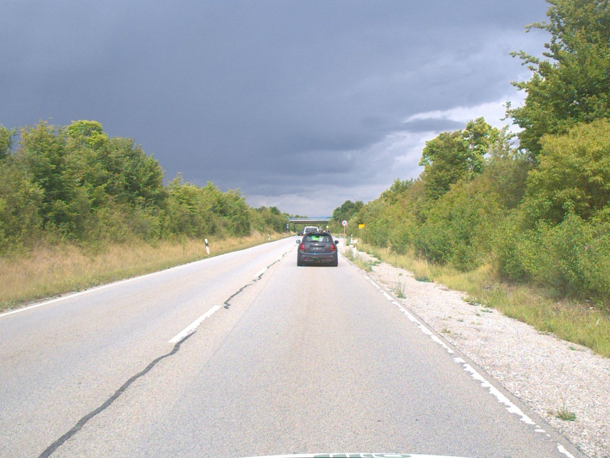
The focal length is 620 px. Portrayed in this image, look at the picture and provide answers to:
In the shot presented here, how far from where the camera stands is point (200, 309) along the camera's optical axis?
39.3 feet

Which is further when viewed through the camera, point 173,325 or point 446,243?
point 446,243

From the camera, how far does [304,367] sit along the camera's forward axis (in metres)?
7.03

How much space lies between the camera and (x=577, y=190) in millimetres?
16412

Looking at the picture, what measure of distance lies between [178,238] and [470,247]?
30.7 meters

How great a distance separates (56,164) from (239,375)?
2318cm

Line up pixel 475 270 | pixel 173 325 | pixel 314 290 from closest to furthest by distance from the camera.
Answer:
pixel 173 325 → pixel 314 290 → pixel 475 270

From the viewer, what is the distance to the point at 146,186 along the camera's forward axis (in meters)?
43.4

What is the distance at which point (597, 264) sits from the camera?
11.7m

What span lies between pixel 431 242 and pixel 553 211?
11046 millimetres

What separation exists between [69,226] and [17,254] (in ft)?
22.7

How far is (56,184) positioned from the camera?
88.1ft

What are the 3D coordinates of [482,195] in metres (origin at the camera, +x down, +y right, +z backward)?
(-1.21, 6.84, -23.54)

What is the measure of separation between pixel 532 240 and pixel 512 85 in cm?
839

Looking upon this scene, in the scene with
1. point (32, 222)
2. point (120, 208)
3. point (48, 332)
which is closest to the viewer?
point (48, 332)

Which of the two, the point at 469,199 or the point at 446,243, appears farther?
the point at 469,199

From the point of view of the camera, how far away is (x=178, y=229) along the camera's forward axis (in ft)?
159

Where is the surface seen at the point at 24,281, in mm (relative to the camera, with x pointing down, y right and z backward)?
(1494, -8448, -18919)

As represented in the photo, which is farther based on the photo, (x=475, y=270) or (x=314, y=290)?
(x=475, y=270)

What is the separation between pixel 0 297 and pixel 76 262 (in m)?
10.9

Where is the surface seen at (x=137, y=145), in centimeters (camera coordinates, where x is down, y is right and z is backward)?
(-569, -1200, -4461)

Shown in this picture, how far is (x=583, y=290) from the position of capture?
12.5 m

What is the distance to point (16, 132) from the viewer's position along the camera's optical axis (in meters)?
26.7
